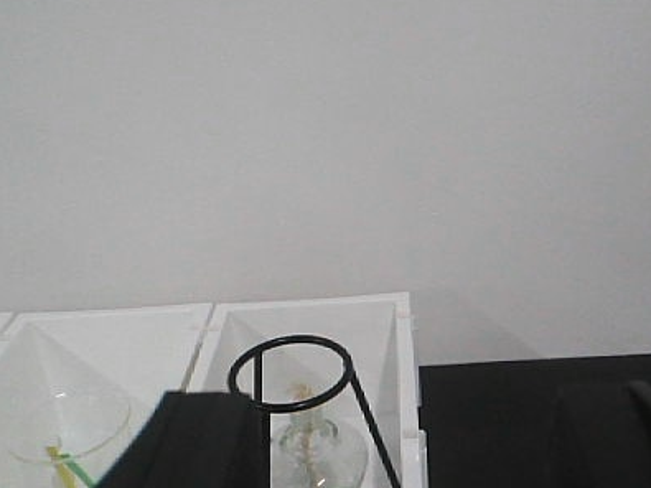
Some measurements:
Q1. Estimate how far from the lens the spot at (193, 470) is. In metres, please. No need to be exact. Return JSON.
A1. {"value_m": 0.09}

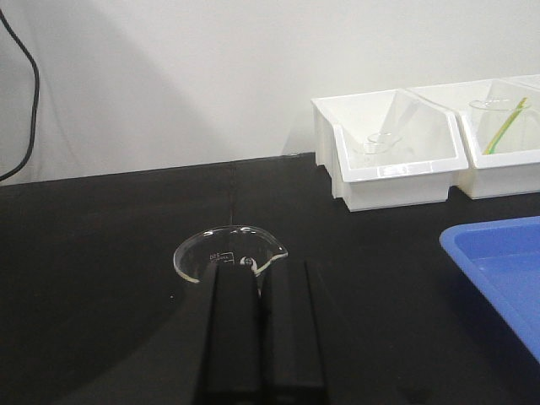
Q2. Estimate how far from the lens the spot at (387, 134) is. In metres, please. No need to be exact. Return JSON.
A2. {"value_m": 0.71}

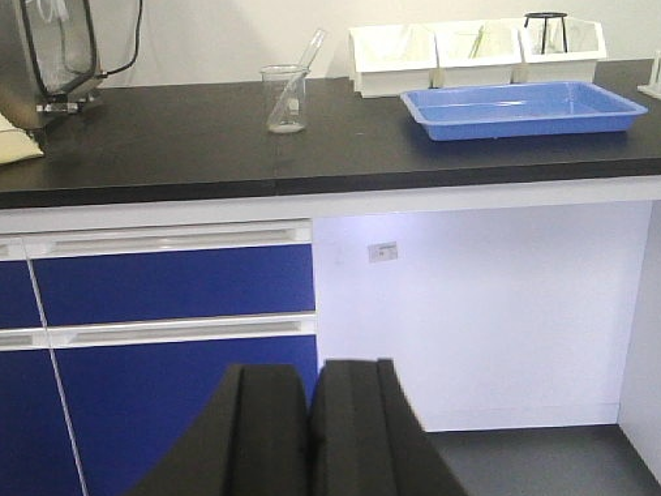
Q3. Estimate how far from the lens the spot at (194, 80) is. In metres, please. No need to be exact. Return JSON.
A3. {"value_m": 1.49}

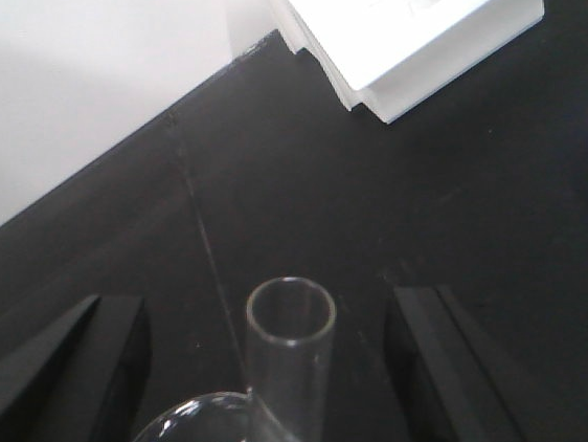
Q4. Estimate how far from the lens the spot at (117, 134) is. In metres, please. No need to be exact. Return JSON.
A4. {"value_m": 0.59}

